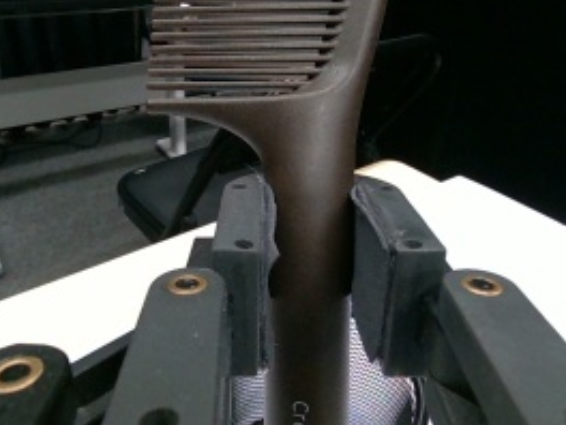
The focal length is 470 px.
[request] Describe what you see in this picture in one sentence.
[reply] My gripper's two dark padded jaws are on either side of the handle of a dark brown comb, with a white surface, a dark chair and a grey carpeted floor behind.
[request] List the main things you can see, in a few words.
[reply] Comb, gripper jaws, white surface, dark chair, grey mesh item, carpet
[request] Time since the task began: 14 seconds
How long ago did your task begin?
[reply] 14 seconds ago
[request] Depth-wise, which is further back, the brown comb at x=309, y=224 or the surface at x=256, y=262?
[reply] brown comb at x=309, y=224
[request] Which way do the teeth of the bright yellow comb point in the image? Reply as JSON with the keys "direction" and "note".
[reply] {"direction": "left", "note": "The comb is dark brown, not bright yellow."}
